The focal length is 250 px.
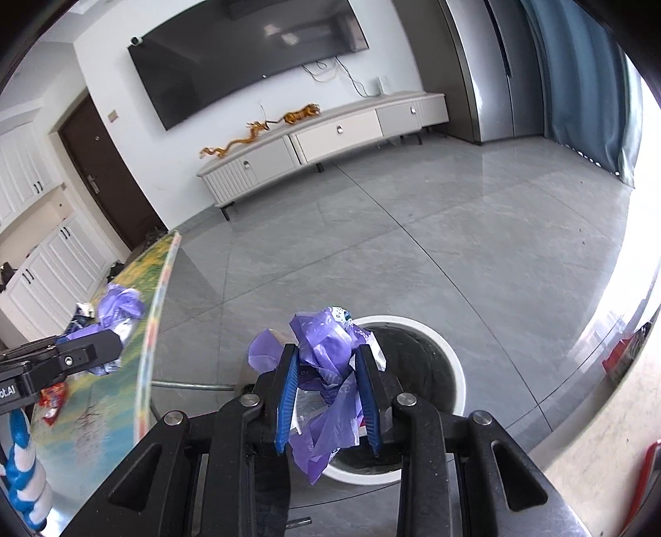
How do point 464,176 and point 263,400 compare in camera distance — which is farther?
point 464,176

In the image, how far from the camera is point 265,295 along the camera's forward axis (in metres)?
0.94

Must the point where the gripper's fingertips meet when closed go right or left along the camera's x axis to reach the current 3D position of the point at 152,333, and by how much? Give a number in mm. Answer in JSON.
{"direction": "left", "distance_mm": 188}

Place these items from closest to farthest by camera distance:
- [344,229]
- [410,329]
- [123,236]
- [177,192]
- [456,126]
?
[410,329]
[344,229]
[456,126]
[177,192]
[123,236]

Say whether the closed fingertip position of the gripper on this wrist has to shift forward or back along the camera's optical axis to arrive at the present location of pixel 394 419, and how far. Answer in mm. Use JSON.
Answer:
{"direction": "back", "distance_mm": 59}

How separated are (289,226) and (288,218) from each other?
0.342 feet

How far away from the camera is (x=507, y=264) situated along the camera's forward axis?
0.66 meters

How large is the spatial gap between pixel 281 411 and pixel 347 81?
80.74 inches

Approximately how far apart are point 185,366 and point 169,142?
1596 millimetres

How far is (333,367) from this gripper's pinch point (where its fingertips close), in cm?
1.8

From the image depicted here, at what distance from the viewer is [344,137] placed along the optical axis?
1.44m

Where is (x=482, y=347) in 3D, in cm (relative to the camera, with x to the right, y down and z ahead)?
(38.6, 14.7, 53.2)

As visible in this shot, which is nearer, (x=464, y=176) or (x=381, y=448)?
(x=381, y=448)

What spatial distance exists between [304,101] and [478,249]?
1538 mm

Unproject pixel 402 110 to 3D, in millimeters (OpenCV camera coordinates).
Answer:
(515, -1203, 1364)

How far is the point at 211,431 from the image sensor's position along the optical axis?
0.06 meters

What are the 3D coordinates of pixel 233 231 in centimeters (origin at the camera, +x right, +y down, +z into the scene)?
(-57.4, -35.0, 147.7)

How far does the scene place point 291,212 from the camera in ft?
4.47

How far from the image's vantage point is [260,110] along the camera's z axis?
1.41 m

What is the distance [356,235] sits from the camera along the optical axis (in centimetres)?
101.5

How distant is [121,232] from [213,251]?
1954 millimetres

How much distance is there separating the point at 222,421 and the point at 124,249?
323.5cm

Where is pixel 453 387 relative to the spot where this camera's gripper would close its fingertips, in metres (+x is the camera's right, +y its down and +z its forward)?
(0.161, 0.091, 0.148)

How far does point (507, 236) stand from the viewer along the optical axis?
73.5 centimetres

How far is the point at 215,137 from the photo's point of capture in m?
1.46

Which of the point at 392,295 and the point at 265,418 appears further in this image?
the point at 392,295

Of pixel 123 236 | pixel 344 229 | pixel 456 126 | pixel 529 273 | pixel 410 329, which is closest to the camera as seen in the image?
pixel 410 329
